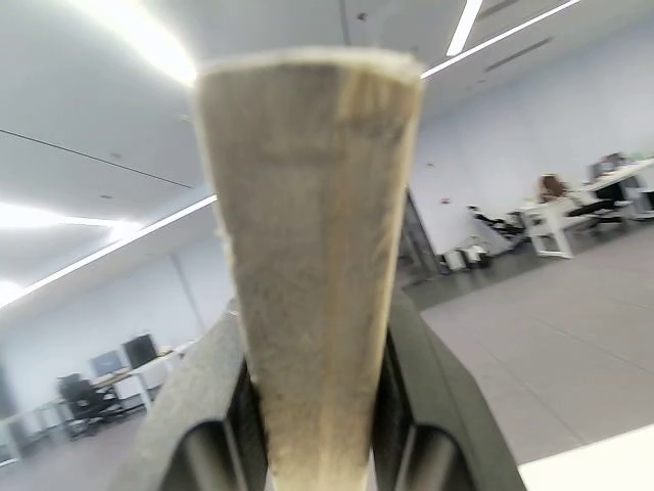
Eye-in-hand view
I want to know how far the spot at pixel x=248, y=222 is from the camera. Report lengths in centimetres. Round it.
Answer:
around 6 centimeters
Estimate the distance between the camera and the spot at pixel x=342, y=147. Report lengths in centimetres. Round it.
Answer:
around 5 centimeters
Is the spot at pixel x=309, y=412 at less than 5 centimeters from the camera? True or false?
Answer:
false
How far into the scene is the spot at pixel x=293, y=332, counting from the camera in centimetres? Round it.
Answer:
around 6 centimeters
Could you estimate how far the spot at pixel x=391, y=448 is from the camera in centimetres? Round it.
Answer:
around 6 centimeters
